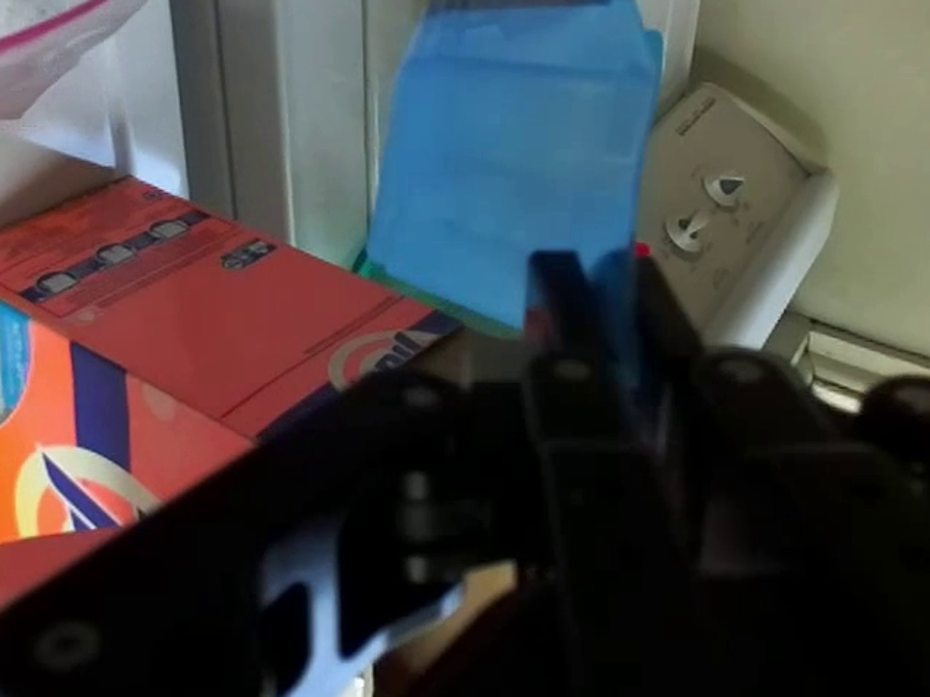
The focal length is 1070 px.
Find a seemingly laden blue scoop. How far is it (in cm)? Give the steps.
Pixel: (524, 100)
Opposite edges: (389, 128), (640, 170)
Apparent span = sqrt((640 - 389)**2 + (170 - 128)**2) = 254 px
True span ~ 4.3 cm
Depth = focal length * true span / apparent span = 1070 * 4.3 / 254 = 18.1 cm
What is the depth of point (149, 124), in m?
0.483
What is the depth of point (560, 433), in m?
0.109
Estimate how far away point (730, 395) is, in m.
0.123
